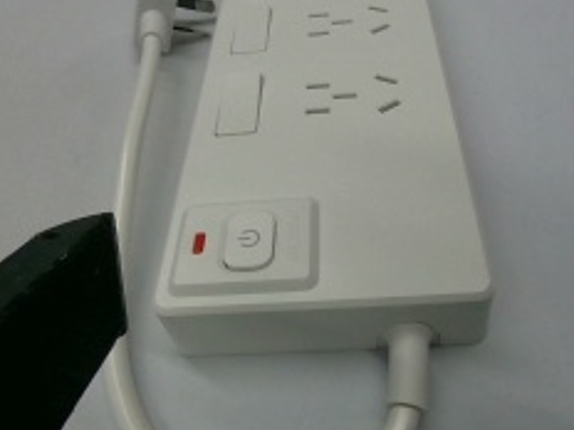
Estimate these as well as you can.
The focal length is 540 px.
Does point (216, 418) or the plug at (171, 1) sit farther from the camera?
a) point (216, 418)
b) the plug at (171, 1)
b

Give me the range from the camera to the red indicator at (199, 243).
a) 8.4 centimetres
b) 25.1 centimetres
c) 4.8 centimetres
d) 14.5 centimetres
d

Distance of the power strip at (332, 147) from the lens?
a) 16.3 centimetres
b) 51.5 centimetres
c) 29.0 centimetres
a

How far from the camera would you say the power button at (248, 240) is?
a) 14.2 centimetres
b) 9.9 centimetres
a

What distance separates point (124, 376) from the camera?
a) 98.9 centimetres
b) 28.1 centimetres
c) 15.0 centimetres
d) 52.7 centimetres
c

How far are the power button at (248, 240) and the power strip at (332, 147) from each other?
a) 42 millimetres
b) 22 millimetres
a

